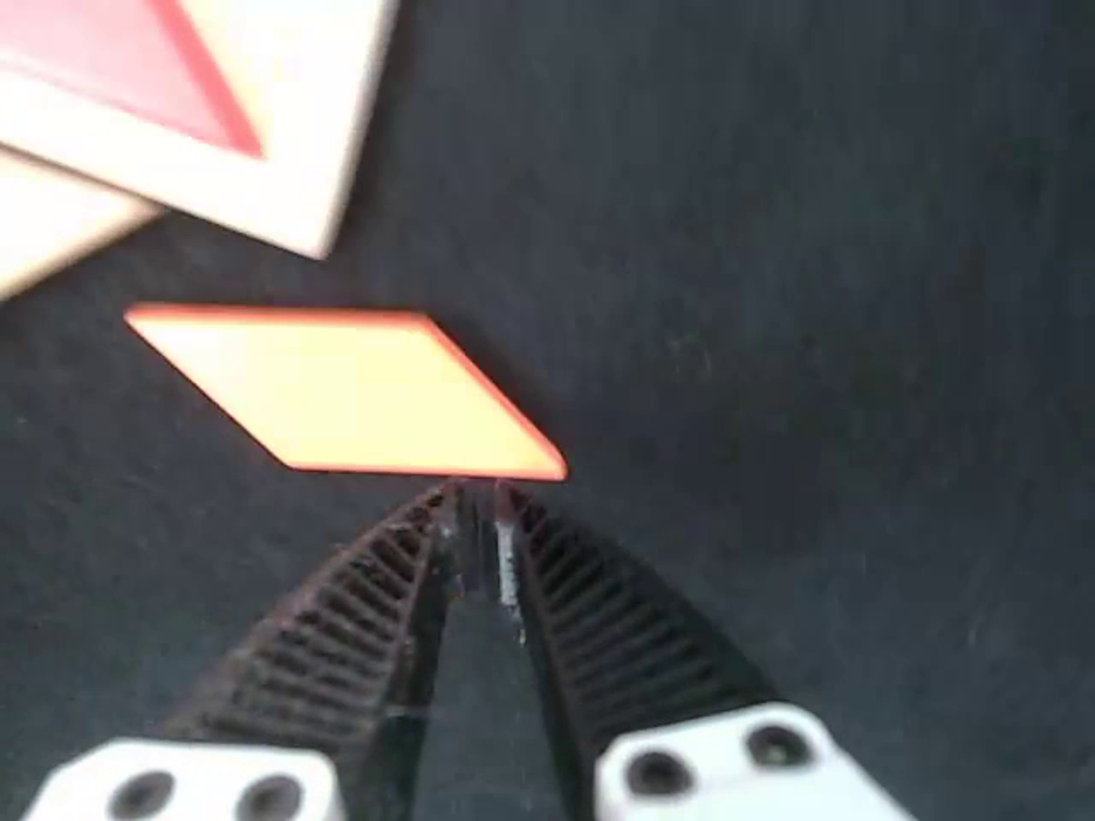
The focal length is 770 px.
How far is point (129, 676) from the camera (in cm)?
16.1
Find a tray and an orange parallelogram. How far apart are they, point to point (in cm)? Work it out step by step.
Tray: at (317, 163), depth: about 11.7 cm
Orange parallelogram: at (344, 390), depth: about 13.1 cm
Gap across the image: about 3.4 cm
Depth gap = 13.1 - 11.7 = 1.4 cm
Distance = sqrt(gap across the image^2 + depth gap^2) = sqrt(3.4^2 + 1.4^2) = 3.7 cm
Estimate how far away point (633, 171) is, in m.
0.123
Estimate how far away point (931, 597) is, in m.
0.154
